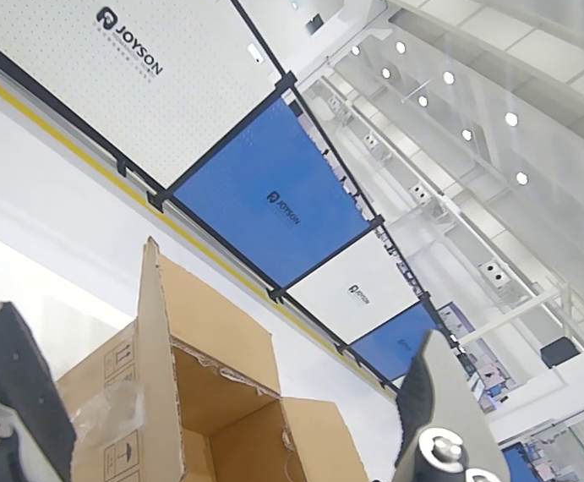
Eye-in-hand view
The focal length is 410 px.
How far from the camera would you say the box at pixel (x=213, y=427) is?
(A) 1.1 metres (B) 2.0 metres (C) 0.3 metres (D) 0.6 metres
D
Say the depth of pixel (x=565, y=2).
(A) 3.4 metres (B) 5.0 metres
B
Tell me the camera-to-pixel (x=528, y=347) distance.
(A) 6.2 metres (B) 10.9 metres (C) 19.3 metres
A
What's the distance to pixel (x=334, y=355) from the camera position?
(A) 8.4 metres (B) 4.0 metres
B
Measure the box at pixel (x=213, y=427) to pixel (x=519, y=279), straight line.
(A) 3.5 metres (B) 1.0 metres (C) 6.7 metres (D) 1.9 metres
C
